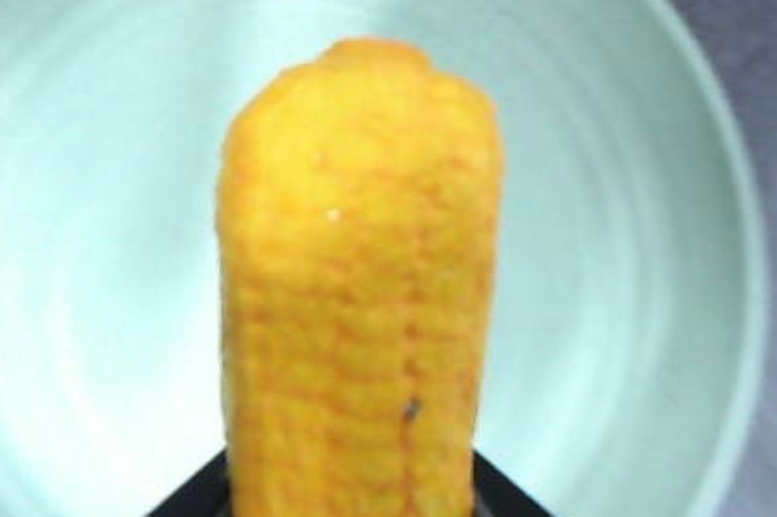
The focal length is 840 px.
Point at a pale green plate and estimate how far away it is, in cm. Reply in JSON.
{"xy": [2, 257], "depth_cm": 18.8}
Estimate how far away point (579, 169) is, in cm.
19.6
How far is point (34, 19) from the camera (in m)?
0.171
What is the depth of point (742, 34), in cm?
20.2
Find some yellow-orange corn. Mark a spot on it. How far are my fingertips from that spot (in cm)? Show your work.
Where the fingertips would meet: pixel (347, 464), depth ≈ 13.4 cm
Yellow-orange corn: pixel (364, 163), depth ≈ 8.8 cm
Ahead = object depth - fingertip depth = 8.8 - 13.4 = -4.6 cm
Right of the fingertips ≈ 0.2 cm
Down from the fingertips ≈ -4.0 cm
Straight-line distance = √(ahead² + right² + down²) = √((-4.6)² + 0.2² + (-4.0)²) = 6.1 cm
